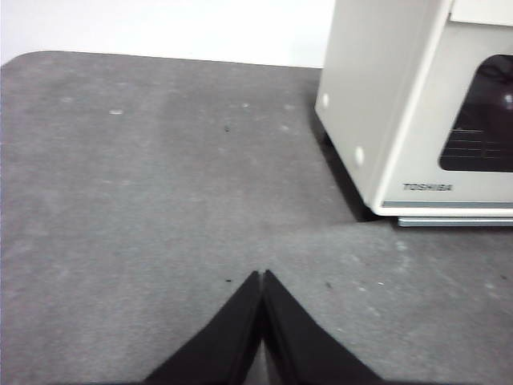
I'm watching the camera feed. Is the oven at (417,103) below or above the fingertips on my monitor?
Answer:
Above.
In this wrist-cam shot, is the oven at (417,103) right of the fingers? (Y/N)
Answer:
Y.
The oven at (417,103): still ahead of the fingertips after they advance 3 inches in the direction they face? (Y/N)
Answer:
Y.
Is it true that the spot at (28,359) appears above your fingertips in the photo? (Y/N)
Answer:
N.
